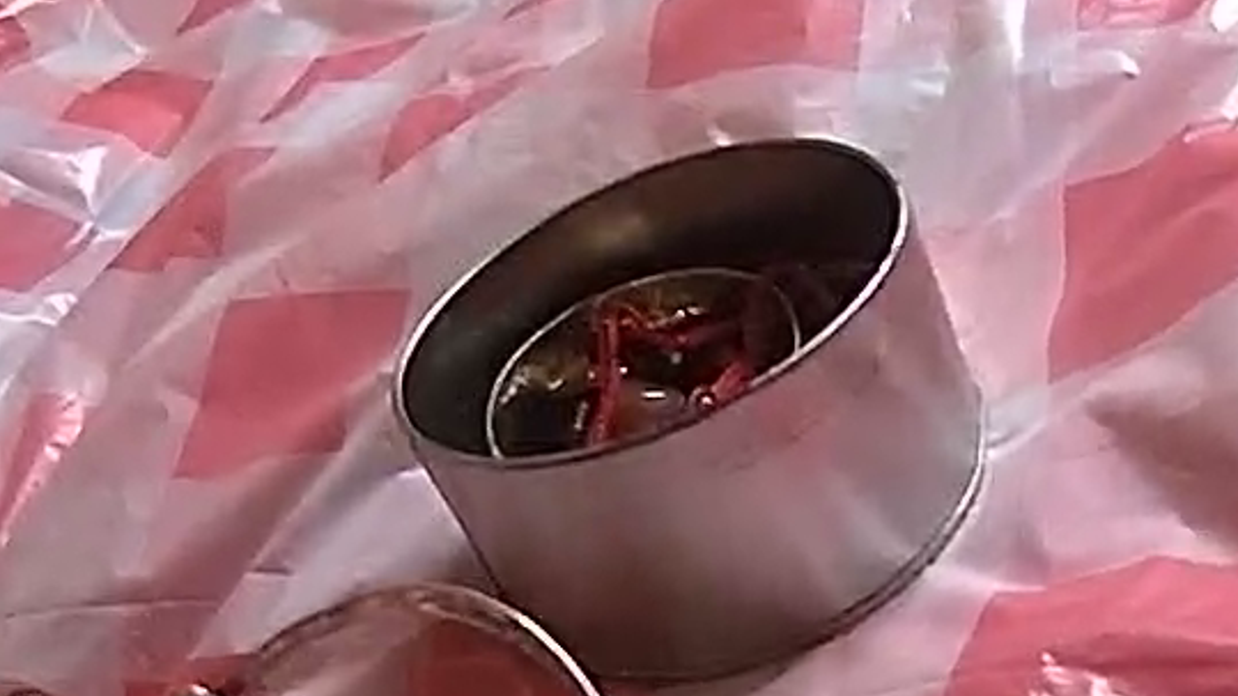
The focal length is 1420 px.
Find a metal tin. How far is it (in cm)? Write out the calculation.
Location: (736, 538)
Endpoints: (467, 536), (943, 298)
Size in the image = √((943 - 467)² + (536 - 298)²) = 532 px
Actual size ≈ 8.9 cm
Distance = focal length × actual size / size in the image = 1420 × 8.9 / 532 = 23.8 cm
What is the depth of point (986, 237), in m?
0.287
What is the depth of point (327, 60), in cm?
55.9
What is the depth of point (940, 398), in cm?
23.5
